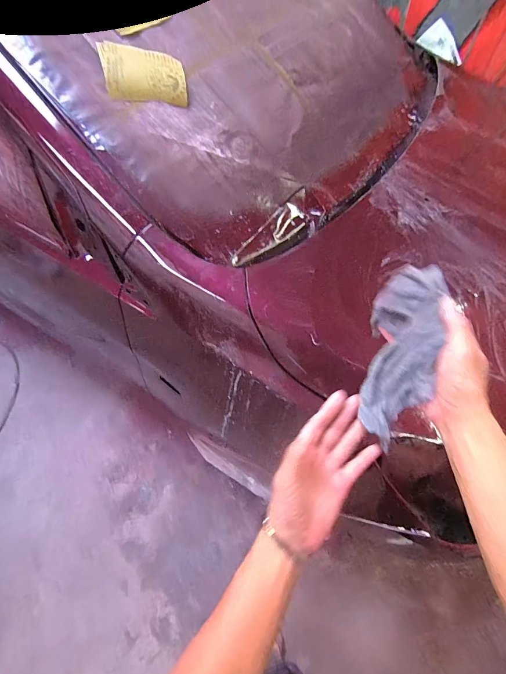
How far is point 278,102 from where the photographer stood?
0.71 m

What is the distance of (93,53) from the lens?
1.775 feet

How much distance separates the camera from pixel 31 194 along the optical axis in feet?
2.00

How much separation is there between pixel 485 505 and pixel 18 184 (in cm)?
85.5

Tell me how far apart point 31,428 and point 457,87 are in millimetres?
2018

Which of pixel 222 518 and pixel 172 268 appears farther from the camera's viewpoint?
pixel 222 518

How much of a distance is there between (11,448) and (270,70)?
1.57 m

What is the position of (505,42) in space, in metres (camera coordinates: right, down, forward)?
(1.371, -1.602, 1.782)

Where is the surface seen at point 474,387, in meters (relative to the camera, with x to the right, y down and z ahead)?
(0.233, 0.053, 0.345)

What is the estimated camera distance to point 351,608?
44.83 inches

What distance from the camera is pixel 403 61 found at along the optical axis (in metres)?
1.02

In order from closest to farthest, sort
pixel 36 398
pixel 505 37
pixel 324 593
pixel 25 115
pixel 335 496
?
pixel 335 496 → pixel 25 115 → pixel 324 593 → pixel 36 398 → pixel 505 37

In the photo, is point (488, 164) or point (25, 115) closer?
point (25, 115)

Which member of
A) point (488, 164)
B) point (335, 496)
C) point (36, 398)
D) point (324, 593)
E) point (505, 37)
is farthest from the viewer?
point (505, 37)

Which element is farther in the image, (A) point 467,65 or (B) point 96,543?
(A) point 467,65

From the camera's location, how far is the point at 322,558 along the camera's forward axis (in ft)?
3.99

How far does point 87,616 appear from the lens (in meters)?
1.07

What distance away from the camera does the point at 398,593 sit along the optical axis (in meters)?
1.14

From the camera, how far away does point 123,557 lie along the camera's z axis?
1.18 m

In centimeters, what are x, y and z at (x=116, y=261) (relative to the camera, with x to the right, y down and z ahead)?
(-26.3, -14.6, 63.1)

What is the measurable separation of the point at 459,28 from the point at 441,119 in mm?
1508

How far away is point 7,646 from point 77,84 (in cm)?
150.1

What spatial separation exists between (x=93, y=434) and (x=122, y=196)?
3.841 ft
